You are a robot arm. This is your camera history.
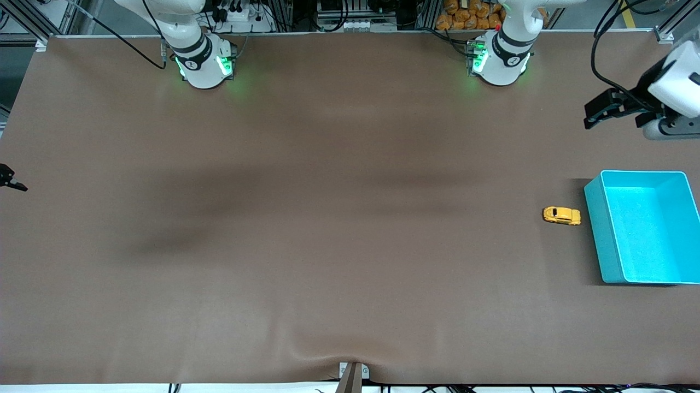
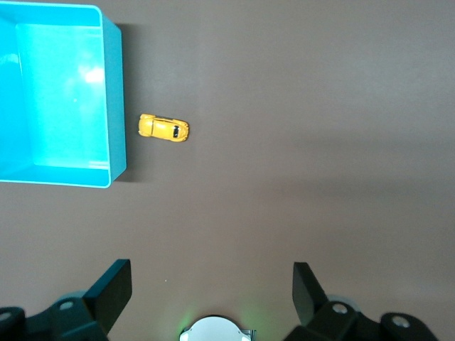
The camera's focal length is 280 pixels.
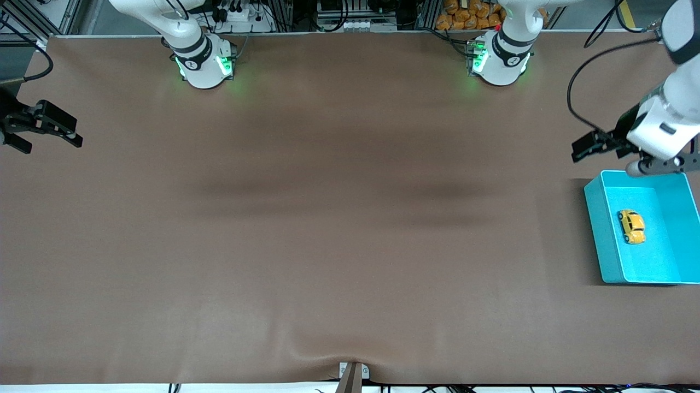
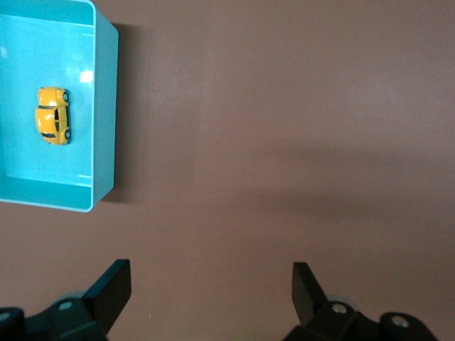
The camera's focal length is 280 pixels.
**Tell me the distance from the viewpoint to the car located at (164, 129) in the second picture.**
The depth is 57.4 cm.

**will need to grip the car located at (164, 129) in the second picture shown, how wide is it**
Roughly 4.5 cm.

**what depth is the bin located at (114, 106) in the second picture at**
The bin located at (114, 106) in the second picture sits about 54.7 cm away.

